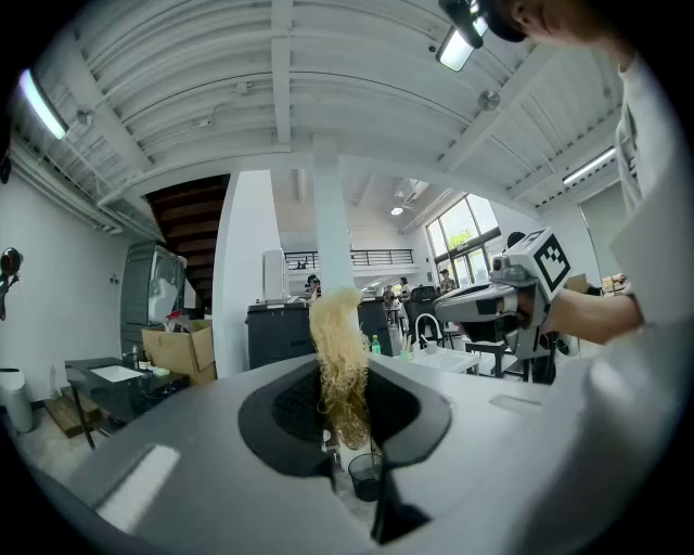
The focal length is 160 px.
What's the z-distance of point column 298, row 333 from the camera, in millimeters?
1235 millimeters
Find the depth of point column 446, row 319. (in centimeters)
18.9 centimeters
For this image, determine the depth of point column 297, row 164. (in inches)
56.1 inches
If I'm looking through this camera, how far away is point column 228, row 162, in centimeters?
120.5 centimeters
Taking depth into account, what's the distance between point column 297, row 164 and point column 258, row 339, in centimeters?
165.6 centimeters
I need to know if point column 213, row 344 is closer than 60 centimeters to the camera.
no
